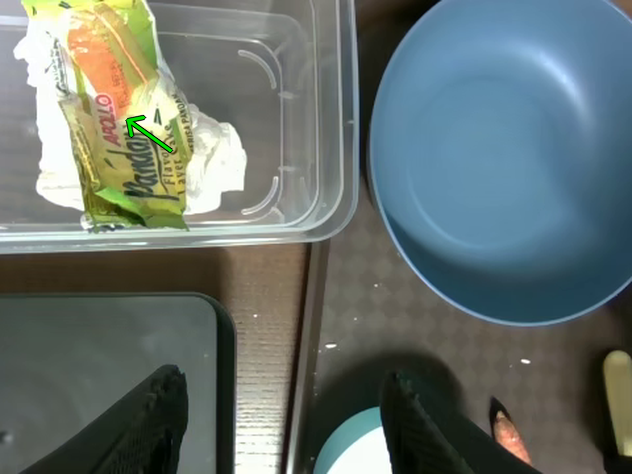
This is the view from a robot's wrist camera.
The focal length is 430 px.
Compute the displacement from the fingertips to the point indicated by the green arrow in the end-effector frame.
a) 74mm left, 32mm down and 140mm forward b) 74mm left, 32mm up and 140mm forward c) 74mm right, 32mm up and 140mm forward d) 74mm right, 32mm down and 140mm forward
b) 74mm left, 32mm up and 140mm forward
